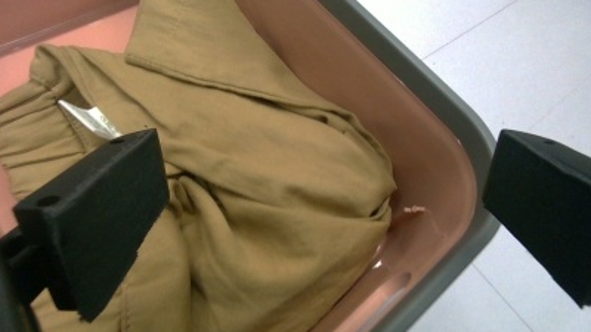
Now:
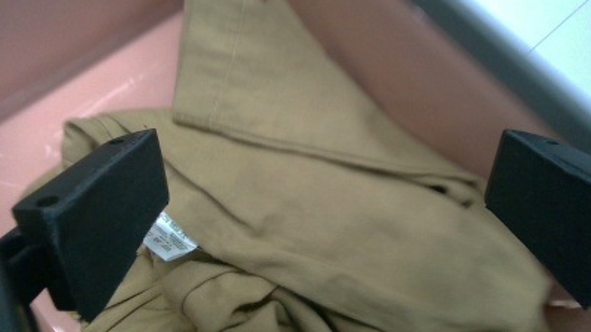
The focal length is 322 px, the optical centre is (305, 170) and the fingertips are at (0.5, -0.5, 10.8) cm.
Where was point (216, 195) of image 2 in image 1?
[147, 107]
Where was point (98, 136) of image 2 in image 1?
[62, 59]
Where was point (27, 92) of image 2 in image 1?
[15, 42]
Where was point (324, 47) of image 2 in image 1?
[253, 26]
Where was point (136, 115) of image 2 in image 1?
[96, 52]
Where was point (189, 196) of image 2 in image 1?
[126, 107]
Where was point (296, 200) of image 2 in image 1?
[207, 115]
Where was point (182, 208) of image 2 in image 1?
[118, 113]
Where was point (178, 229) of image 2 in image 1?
[111, 127]
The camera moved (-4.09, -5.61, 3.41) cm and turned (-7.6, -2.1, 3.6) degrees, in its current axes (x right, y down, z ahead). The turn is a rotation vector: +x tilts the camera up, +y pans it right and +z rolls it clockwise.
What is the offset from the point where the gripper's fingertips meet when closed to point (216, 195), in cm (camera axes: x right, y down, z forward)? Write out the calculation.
In image 1: (147, 107)
Lens distortion: small
Without the rotation = (147, 107) rotated by (7.6, 2.1, -3.6) degrees = (151, 73)
Parallax in y = 73 - 195 = -122 px
Pixels from centre = 73 - 170 = -97 px
Depth = (focal length · move down - pixels from centre · move ahead) / parallax = (322 · (-5.61) - (-97) · 3.41) / (-122) = (-1806.42 - (-330.77)) / (-122) = -1475.65 / (-122) = 12.1 cm
Right of the camera = (x - centre x) · depth / focal length = (216 - 305) · 12.1 / 322 = -3.3 cm
Down from the camera = (y - centre y) · depth / focal length = (195 - 170) · 12.1 / 322 = 0.9 cm
Offset = (right, down, depth) - fingertips = (-3.3, 0.9, 12.1) - (0.5, -0.5, 10.8) = (-3.8, 1.4, 1.3) cm
Between the fingers? maybe
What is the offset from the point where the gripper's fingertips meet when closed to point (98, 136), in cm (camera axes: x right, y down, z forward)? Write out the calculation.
In image 1: (62, 59)
Lens distortion: small
Without the rotation = (62, 59) rotated by (7.6, 2.1, -3.6) degrees = (60, 29)
Parallax in y = 29 - 136 = -107 px
Pixels from centre = 29 - 170 = -141 px
Depth = (focal length · move down - pixels from centre · move ahead) / parallax = (322 · (-5.61) - (-141) · 3.41) / (-107) = (-1806.42 - (-480.81)) / (-107) = -1325.61 / (-107) = 12.4 cm
Right of the camera = (x - centre x) · depth / focal length = (98 - 305) · 12.4 / 322 = -8.0 cm
Down from the camera = (y - centre y) · depth / focal length = (136 - 170) · 12.4 / 322 = -1.3 cm
Offset = (right, down, depth) - fingertips = (-8.0, -1.3, 12.4) - (0.5, -0.5, 10.8) = (-8.5, -0.8, 1.6) cm
Between the fingers? no
